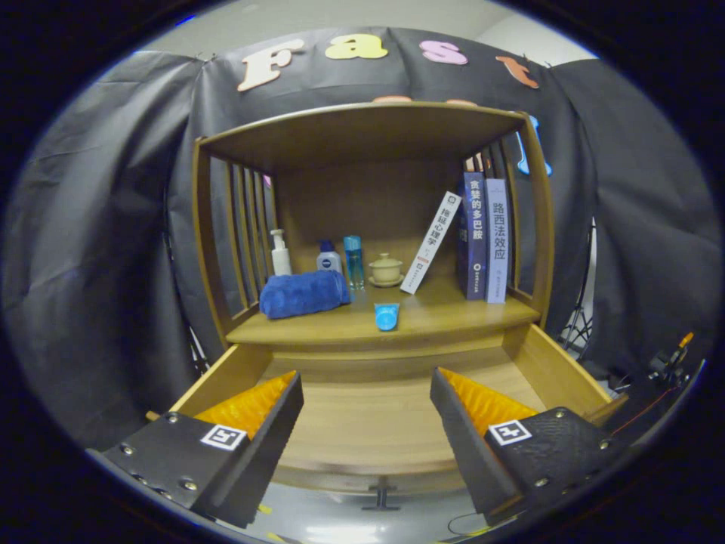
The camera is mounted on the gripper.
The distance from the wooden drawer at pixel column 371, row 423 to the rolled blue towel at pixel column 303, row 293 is 287 millimetres.
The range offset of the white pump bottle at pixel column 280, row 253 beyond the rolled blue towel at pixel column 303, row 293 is 144 millimetres.
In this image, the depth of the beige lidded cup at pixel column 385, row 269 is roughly 584 millimetres.
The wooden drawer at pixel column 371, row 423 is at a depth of 297 millimetres.
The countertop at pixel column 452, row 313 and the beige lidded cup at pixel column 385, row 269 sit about 228 millimetres from each other.
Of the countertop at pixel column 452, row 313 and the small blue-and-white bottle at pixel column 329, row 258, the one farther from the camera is the small blue-and-white bottle.
